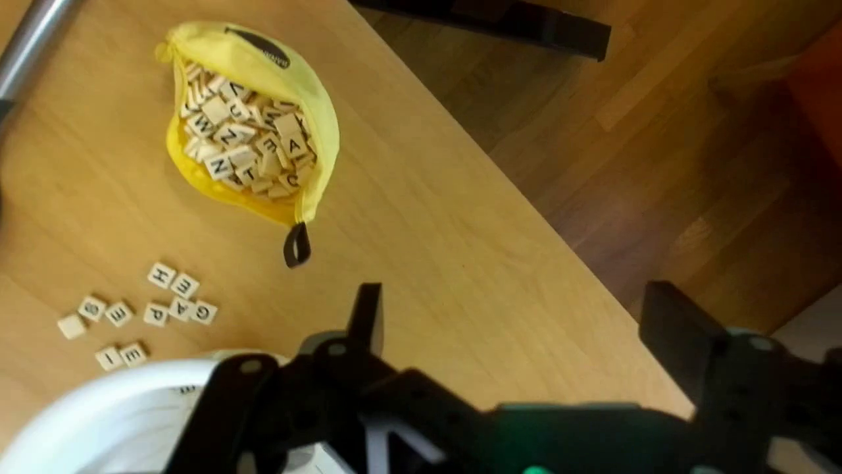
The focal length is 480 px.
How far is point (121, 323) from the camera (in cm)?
43.9
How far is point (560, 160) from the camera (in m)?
1.139
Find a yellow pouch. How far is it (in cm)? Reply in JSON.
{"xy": [229, 48], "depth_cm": 36.2}
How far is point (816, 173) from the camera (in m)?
1.198
